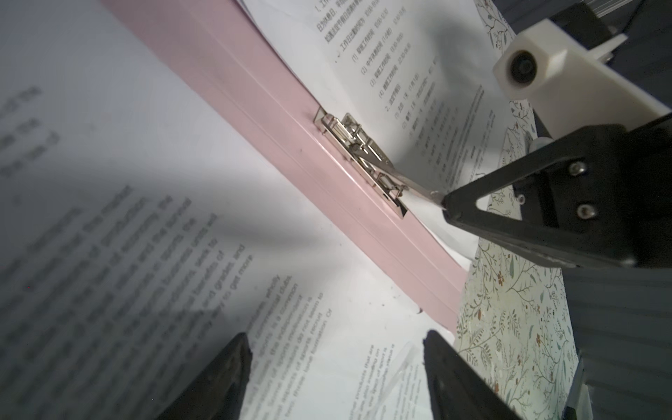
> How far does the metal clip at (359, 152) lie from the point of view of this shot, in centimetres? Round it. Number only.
15
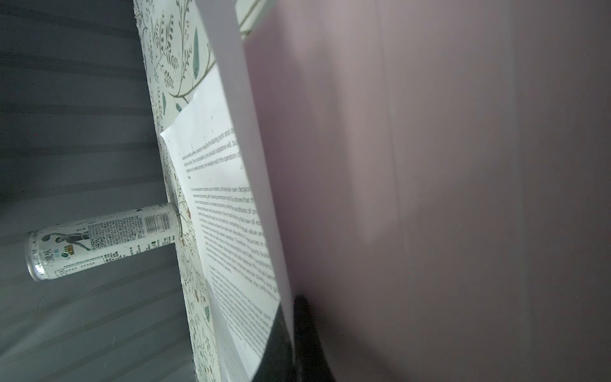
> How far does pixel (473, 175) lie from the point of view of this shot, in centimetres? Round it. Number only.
4
